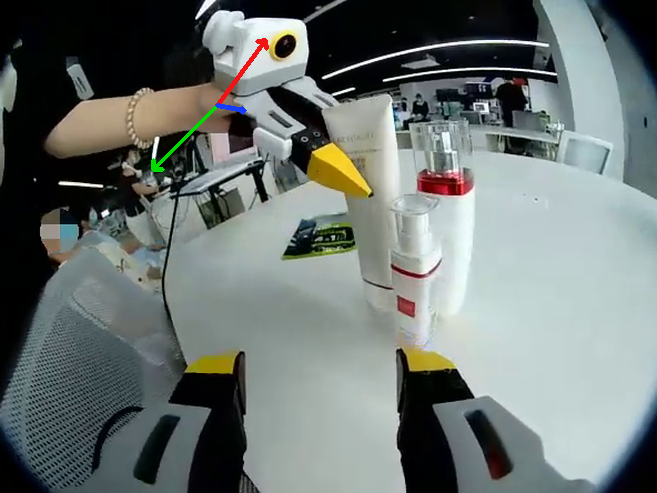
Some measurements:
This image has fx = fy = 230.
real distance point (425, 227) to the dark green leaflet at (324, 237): 27.4 centimetres
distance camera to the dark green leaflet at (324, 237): 38.9 centimetres
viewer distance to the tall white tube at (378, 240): 18.4 centimetres
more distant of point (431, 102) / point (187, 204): point (431, 102)
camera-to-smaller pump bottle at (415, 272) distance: 13.1 centimetres
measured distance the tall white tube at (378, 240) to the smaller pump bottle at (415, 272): 5.8 centimetres
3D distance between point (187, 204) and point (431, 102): 573.4 centimetres
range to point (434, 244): 13.2 centimetres
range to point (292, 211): 55.8 centimetres
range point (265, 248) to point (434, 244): 33.0 centimetres
